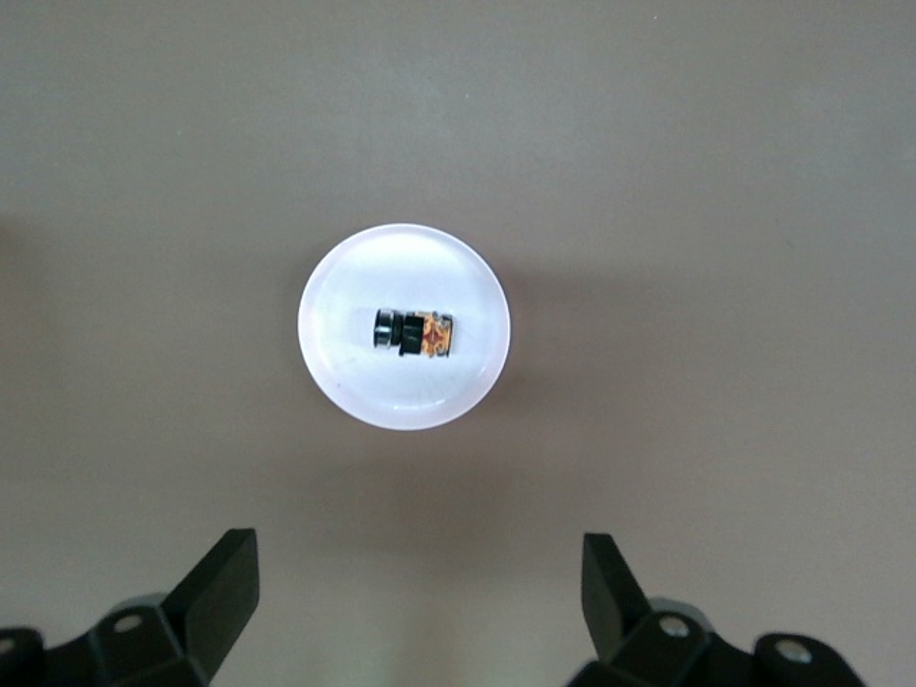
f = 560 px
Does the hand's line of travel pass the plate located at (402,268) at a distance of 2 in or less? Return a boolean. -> False
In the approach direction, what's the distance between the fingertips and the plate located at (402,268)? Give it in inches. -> 13.2
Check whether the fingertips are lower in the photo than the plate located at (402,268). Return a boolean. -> True
